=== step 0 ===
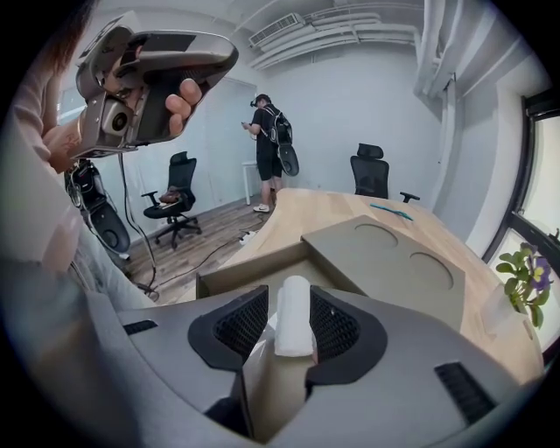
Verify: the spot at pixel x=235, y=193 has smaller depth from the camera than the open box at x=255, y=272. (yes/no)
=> no
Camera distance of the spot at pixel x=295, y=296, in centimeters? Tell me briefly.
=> Maybe 12 cm.
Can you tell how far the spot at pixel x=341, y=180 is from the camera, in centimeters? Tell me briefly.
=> Depth: 201 cm.
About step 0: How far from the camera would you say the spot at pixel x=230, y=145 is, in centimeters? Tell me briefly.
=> The camera is 210 cm from the spot at pixel x=230, y=145.
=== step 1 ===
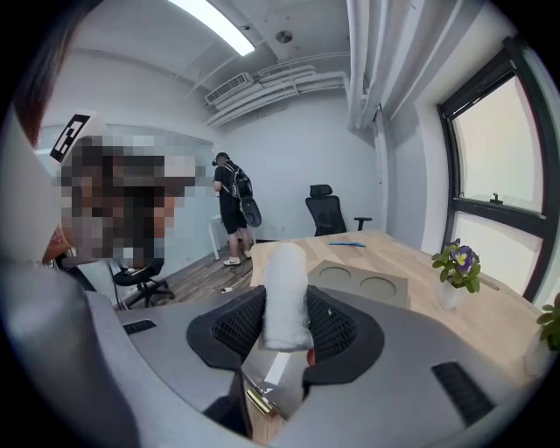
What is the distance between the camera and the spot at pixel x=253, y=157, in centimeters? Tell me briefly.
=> Maybe 243 cm.
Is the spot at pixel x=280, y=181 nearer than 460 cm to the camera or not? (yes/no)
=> yes
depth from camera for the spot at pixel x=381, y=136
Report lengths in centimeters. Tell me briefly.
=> Around 123 cm.
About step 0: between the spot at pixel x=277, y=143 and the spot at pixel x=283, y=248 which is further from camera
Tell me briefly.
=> It's the spot at pixel x=277, y=143.
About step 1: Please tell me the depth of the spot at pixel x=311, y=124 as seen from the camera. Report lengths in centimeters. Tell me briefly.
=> I'd estimate 190 cm.
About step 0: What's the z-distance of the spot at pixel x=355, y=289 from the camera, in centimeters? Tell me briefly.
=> 13 cm from the camera.
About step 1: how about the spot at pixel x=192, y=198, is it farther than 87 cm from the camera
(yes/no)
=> yes
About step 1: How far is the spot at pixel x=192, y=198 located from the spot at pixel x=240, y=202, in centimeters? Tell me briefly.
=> Roughly 116 cm.
